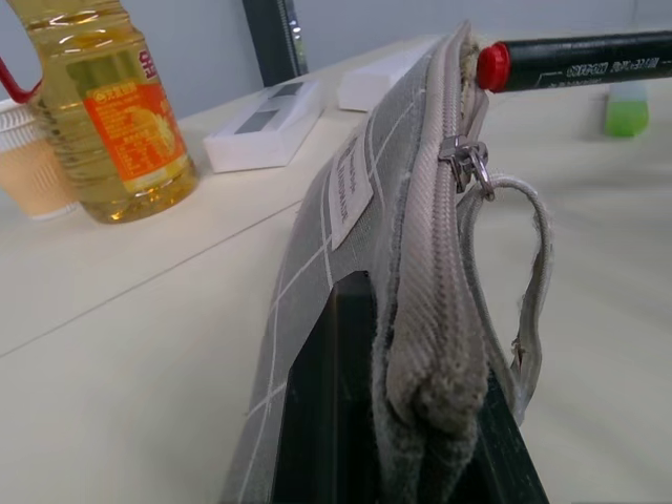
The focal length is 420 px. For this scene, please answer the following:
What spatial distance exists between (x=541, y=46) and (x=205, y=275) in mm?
201

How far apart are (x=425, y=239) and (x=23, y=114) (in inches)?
14.68

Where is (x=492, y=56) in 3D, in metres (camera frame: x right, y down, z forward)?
(0.060, -0.075, 0.155)

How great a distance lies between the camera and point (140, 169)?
314mm

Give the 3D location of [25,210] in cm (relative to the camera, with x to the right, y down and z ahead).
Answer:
(-27.5, -3.8, 36.2)

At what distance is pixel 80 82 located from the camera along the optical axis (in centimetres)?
27.8

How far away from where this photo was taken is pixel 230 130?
14.65 inches

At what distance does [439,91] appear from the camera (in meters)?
0.104

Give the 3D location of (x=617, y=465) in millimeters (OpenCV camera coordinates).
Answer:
(75, 57, 109)

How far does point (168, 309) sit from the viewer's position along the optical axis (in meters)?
0.222

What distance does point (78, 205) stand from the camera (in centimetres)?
37.1

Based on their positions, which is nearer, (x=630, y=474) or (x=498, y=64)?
(x=630, y=474)

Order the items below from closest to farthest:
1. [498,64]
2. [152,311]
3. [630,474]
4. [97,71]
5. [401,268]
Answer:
[401,268] → [630,474] → [498,64] → [152,311] → [97,71]

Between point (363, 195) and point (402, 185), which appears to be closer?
point (402, 185)

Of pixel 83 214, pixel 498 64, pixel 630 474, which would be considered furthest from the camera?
pixel 83 214

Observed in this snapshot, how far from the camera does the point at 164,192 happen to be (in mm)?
331

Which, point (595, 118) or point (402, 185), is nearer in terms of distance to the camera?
point (402, 185)

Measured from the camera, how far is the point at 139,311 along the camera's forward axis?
225 mm

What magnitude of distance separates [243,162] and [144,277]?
15.4cm

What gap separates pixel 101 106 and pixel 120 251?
0.336ft

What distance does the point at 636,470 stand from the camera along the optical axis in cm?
10.7

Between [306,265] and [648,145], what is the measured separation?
246 millimetres

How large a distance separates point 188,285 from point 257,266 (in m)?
0.041
